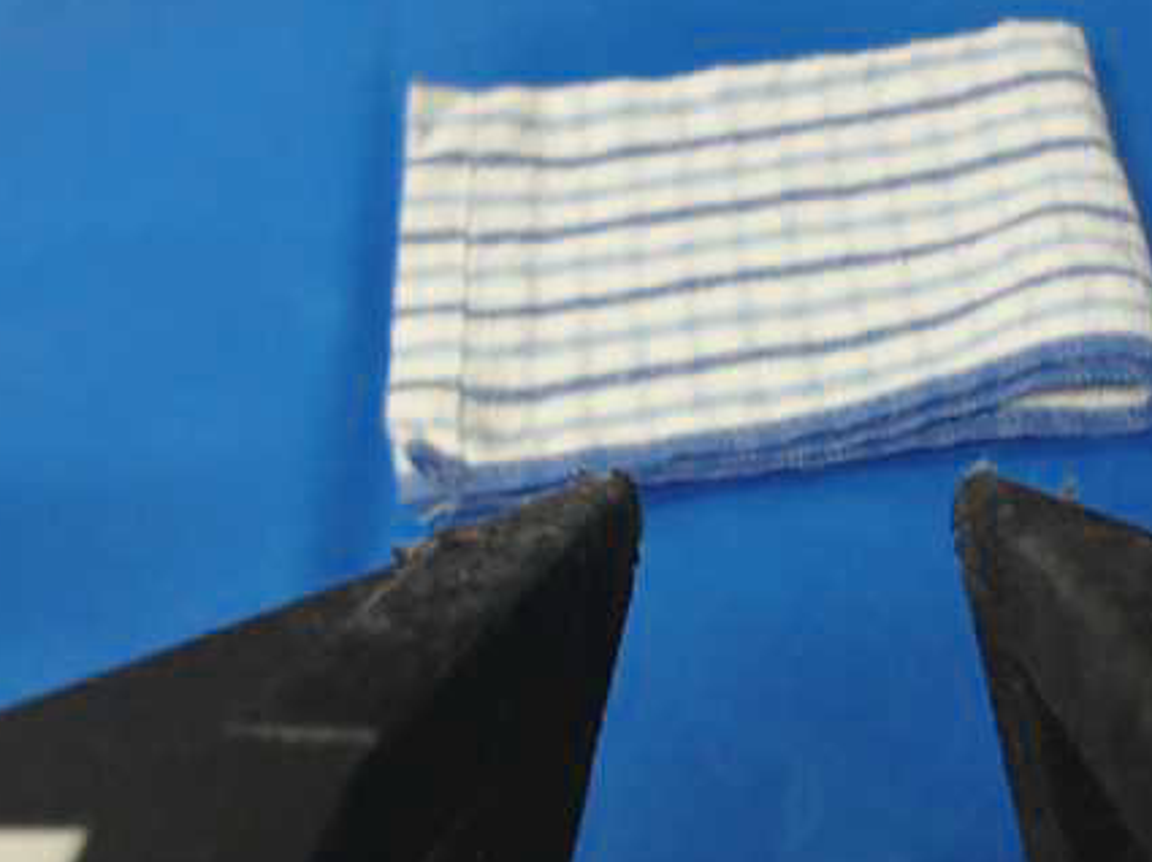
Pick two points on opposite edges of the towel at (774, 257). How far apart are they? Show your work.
Actual size ≈ 17.9 cm
Edges: (398, 302), (1135, 214)
Size in the image = sqrt((1135 - 398)^2 + (302 - 214)^2) = 742 px
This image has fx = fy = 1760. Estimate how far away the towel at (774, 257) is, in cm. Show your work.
Distance from the camera = focal length * actual size / size in the image = 1760 * 17.9 / 742 = 42.5 cm
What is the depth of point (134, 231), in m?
0.471
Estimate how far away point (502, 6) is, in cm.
52.6
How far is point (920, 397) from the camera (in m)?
0.387
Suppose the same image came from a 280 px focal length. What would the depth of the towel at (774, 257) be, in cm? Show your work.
Distance from the camera = focal length * actual size / size in the image = 280 * 17.9 / 742 = 6.8 cm
